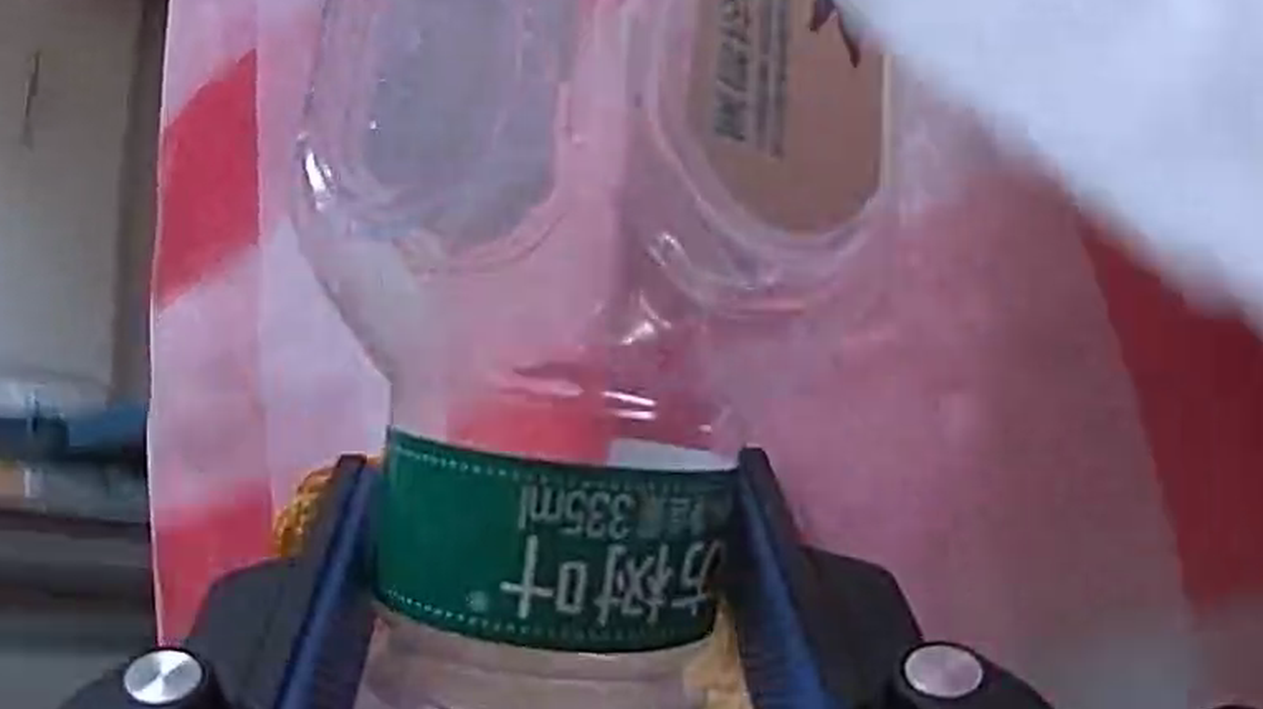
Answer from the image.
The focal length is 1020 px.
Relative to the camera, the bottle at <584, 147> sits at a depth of 10 cm.
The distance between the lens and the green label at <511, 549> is 10 cm.
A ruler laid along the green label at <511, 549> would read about 4 cm.
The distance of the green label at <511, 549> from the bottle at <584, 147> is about 4 cm.
